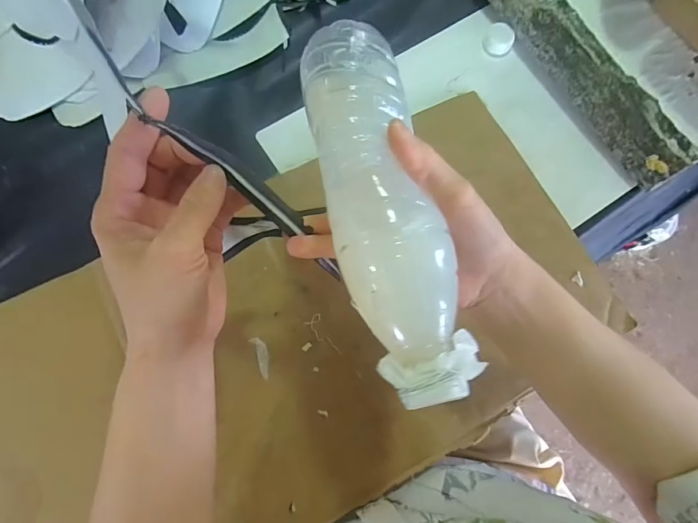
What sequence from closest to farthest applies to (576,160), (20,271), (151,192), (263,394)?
(151,192) < (263,394) < (20,271) < (576,160)

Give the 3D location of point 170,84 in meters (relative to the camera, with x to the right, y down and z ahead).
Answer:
(-0.182, -0.180, 0.417)

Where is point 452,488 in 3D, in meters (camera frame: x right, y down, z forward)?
(0.081, 0.177, 0.312)

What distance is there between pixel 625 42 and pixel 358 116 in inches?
14.95

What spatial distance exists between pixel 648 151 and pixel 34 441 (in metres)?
0.624

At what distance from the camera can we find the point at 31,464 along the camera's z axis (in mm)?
336

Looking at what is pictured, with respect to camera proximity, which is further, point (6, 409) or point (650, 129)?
point (650, 129)

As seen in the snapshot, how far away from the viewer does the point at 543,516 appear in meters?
0.240

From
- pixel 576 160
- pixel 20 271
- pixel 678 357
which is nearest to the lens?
pixel 20 271

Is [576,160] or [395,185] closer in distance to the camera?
[395,185]

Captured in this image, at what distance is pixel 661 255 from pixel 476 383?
1213 mm

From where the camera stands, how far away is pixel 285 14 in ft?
1.485

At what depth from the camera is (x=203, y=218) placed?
0.222m

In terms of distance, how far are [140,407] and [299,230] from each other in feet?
0.442

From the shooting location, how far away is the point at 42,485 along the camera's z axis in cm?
33.5

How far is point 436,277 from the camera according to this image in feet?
0.662

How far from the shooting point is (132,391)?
22.3 cm

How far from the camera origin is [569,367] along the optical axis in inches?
10.48

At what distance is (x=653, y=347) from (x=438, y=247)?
1.273 metres

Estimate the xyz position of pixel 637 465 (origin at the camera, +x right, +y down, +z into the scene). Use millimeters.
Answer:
(194, 138, 267)

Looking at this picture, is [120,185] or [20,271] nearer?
[120,185]

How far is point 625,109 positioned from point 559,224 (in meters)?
0.142

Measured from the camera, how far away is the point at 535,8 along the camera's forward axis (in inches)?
17.07
